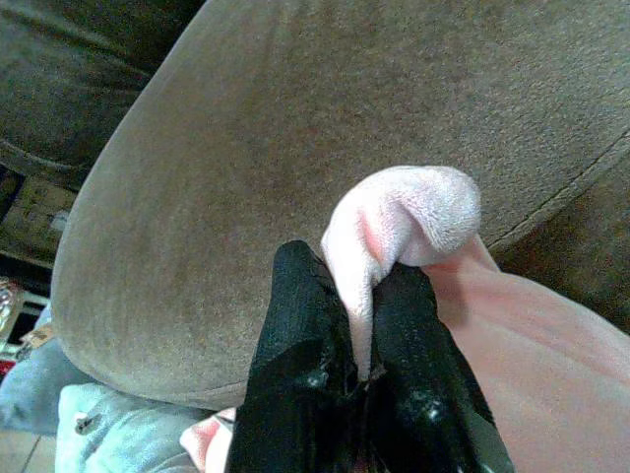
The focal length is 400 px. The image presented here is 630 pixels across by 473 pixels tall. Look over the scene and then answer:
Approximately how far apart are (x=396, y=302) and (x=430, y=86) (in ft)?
0.34

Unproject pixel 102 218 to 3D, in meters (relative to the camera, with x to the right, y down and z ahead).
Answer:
(-0.164, -0.011, 0.307)

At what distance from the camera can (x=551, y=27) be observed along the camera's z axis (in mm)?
132

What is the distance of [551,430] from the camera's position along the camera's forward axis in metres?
0.09

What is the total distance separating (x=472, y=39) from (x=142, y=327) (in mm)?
226

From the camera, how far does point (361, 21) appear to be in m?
0.17

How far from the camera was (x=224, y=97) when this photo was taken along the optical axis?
0.22m

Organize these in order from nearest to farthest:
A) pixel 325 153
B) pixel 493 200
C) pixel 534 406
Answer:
pixel 534 406 < pixel 493 200 < pixel 325 153

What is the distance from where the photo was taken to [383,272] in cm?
7.3

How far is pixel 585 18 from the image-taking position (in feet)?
0.42

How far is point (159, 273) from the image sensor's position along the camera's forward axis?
0.747 feet

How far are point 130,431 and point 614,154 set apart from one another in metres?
0.36

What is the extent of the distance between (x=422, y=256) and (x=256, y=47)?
186 millimetres

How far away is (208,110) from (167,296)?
108mm

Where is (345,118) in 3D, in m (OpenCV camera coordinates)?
(0.012, -0.046, 0.161)

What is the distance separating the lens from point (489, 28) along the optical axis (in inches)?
5.53

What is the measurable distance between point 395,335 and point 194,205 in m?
0.17

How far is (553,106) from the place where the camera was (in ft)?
0.42

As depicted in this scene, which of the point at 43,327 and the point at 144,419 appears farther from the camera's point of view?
the point at 43,327

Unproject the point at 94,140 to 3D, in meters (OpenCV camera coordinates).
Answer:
(-0.327, -0.136, 0.588)

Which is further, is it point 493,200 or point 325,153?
point 325,153

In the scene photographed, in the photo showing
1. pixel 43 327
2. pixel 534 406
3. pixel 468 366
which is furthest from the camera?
pixel 43 327
